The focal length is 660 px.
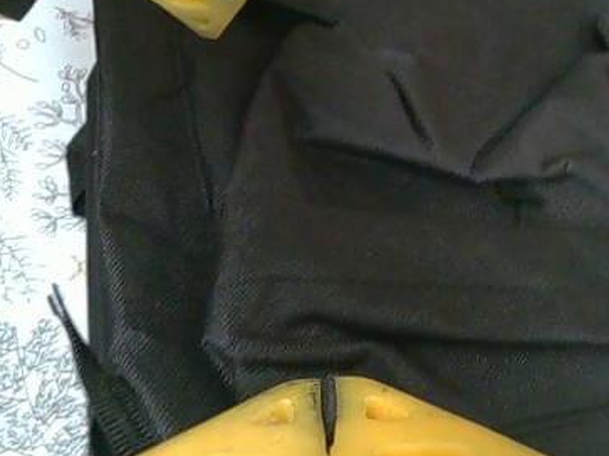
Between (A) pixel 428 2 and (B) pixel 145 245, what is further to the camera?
(A) pixel 428 2

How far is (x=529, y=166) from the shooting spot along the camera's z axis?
23.3 cm

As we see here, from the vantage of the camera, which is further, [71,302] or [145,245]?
[71,302]

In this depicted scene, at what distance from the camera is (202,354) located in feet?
0.51

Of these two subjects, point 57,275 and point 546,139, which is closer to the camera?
point 546,139

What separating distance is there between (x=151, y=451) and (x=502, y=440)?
0.127 feet

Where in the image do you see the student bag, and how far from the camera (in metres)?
(482, 181), 0.226 metres

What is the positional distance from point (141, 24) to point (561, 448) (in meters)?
0.19

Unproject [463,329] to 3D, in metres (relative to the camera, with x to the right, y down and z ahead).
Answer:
(0.044, 0.028, 0.185)

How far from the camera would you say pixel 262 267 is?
0.17 meters

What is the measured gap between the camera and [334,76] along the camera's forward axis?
0.22 m

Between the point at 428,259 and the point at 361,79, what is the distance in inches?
2.84

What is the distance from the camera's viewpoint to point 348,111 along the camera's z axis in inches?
8.48

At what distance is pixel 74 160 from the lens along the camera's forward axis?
0.971 feet

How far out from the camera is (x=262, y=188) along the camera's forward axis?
183 millimetres

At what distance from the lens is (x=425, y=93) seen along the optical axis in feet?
0.78

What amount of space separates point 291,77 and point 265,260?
7.5 cm

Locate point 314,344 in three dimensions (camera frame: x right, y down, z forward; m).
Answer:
(0.003, 0.028, 0.163)
